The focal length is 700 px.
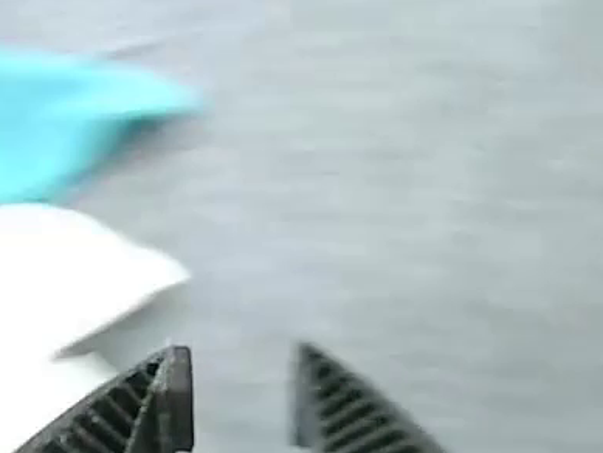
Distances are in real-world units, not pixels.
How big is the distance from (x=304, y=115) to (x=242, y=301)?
8.0 centimetres

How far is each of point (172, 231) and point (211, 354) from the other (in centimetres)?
4.9

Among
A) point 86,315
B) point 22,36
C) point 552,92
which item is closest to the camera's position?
point 86,315

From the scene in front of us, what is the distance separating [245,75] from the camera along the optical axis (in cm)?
28.8

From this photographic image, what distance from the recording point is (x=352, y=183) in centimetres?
28.7

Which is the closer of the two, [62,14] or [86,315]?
[86,315]

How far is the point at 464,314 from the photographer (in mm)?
285

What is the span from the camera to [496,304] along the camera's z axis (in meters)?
0.288

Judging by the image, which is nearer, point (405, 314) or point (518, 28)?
point (405, 314)

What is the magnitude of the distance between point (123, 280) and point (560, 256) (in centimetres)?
17.4

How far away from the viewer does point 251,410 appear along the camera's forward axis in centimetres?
26.3

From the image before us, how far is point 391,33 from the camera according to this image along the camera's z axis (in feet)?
0.997

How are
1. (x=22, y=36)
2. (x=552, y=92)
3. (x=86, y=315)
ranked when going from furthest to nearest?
(x=552, y=92) > (x=22, y=36) > (x=86, y=315)

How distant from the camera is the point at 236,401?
26.2 centimetres

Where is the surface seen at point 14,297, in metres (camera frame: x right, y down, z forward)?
(-0.098, 0.024, 0.232)

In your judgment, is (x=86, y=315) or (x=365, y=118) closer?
(x=86, y=315)

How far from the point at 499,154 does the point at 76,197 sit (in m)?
0.172

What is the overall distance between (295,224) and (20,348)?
113mm

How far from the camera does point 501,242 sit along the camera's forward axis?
29.4 cm

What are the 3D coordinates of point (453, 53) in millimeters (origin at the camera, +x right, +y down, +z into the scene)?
(63, -72, 307)

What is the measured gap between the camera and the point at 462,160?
29.8 cm

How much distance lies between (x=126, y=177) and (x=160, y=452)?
0.172m

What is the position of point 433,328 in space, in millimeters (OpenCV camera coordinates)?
(51, 40, 282)
